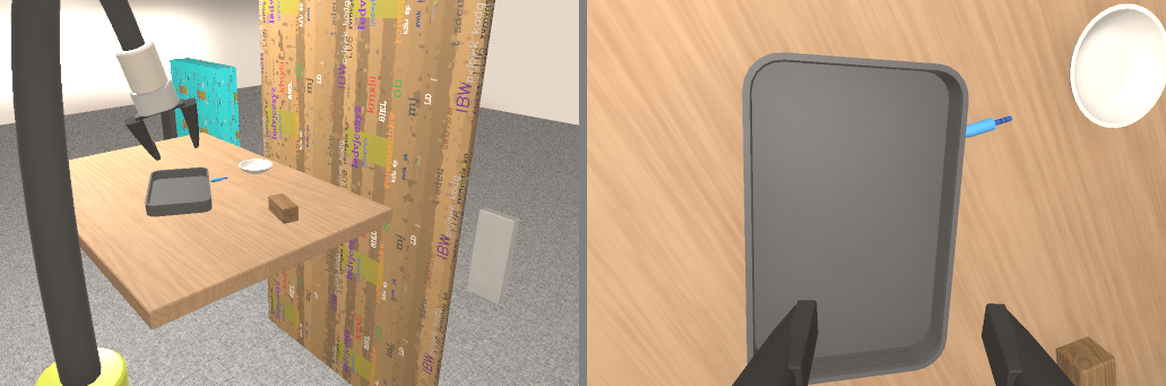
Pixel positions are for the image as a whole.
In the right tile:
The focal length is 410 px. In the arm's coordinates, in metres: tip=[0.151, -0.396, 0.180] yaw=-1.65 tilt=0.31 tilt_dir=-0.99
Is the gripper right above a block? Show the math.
Block: pixel (1089, 370)
Where the gripper would land: (857, 238)
Gap right in the image ≈ 0.168 m
Gap up in the image ≈ -0.105 m
Image right, in the arm's axes = (cos(yaw), sin(yaw)) = (cos(-1.65), sin(-1.65)) = (-0.079, -0.997)
Image up, in the arm's axes = (-sin(yaw), cos(yaw)) = (0.997, -0.079)
Move = gap right × image right + gap up × image up = 0.168 × (-0.079, -0.997) + (-0.105) × (0.997, -0.079) = (-0.118, -0.159) m
Target = tip + move = (0.151, -0.396) + (-0.118, -0.159) = (0.033, -0.555) m
Distance to move = √((-0.118)² + (-0.159)²) = 0.198 m
Lined up (within 0.02 m)? 0.198 ≥ 0.02, so no
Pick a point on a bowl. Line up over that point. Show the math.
Bowl: pixel (1120, 65)
Where the gripper would land: (857, 238)
Gap right in the image ≈ 0.183 m
Gap up in the image ≈ 0.113 m
Image right, in the arm's axes = (cos(yaw), sin(yaw)) = (cos(-1.65), sin(-1.65)) = (-0.079, -0.997)
Image up, in the arm's axes = (-sin(yaw), cos(yaw)) = (0.997, -0.079)
Move = gap right × image right + gap up × image up = 0.183 × (-0.079, -0.997) + 0.113 × (0.997, -0.079) = (0.098, -0.191) m
Target = tip + move = (0.151, -0.396) + (0.098, -0.191) = (0.249, -0.587) m
Distance to move = √(0.098² + (-0.191)²) = 0.215 m
Lined up before moving (within 0.02 m)? 0.215 ≥ 0.02, so no
